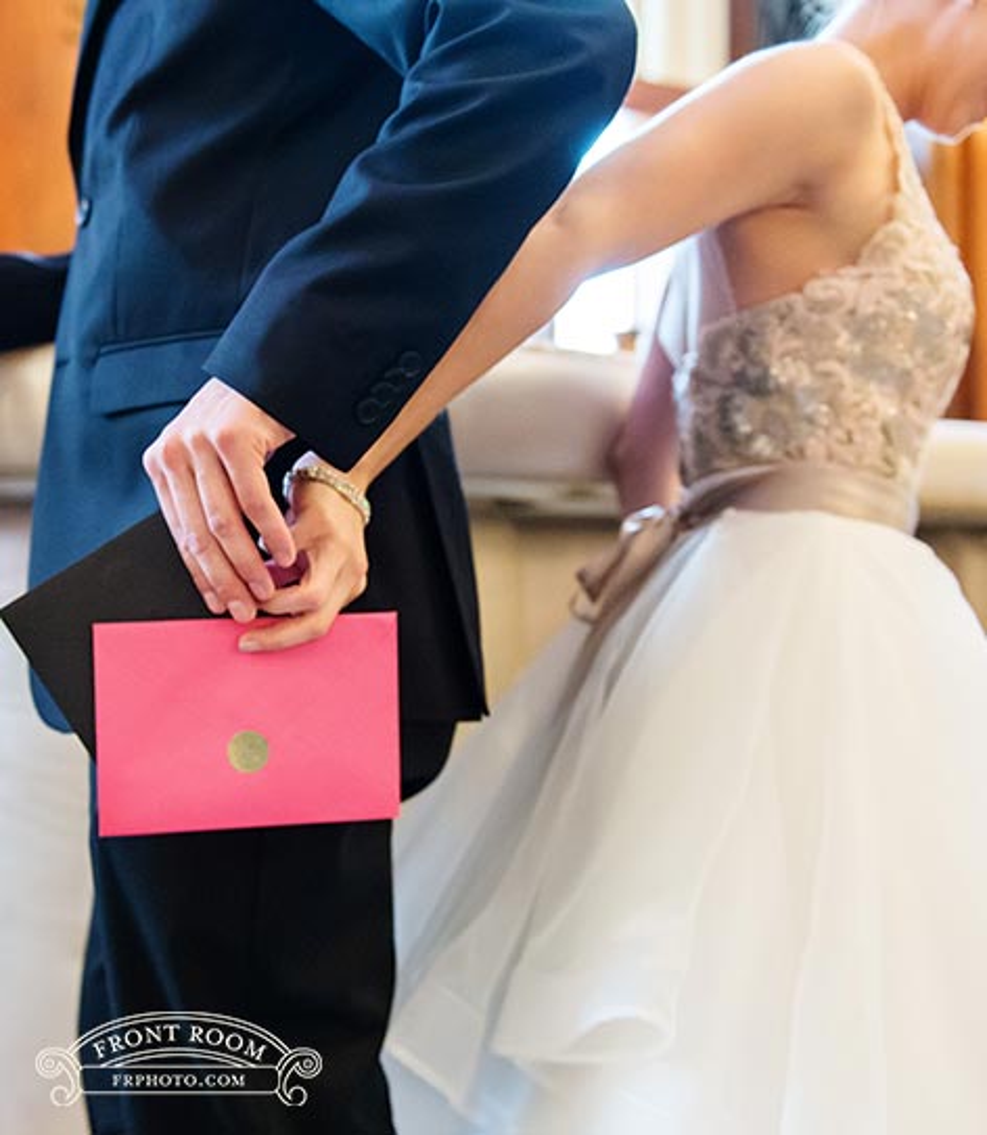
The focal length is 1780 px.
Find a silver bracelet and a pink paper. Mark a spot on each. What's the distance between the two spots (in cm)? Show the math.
Silver bracelet: pixel (329, 483), depth: about 110.3 cm
Pink paper: pixel (231, 699), depth: about 108.4 cm
Difference in the image plane: about 14.5 cm
Depth difference = 110.3 - 108.4 = 1.9 cm
Straight-line distance = sqrt(difference in the image plane^2 + depth difference^2) = sqrt(14.5^2 + 1.9^2) = 14.6 cm
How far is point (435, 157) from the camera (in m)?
1.080
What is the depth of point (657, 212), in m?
1.335
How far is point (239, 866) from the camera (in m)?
1.179
